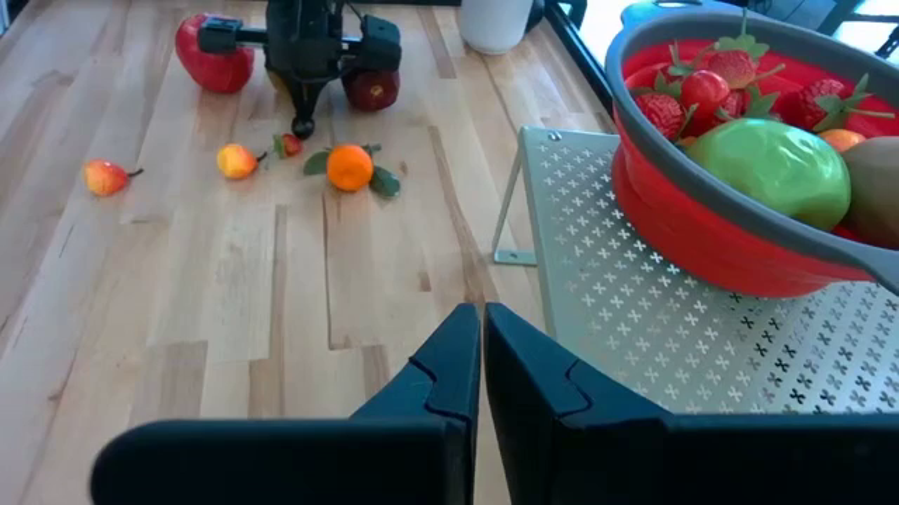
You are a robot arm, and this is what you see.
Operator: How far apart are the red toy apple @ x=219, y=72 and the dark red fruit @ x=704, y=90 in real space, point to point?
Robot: approx. 465 mm
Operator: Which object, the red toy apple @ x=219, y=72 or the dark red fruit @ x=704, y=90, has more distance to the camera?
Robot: the red toy apple
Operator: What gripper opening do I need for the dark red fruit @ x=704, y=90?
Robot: approx. 24 mm
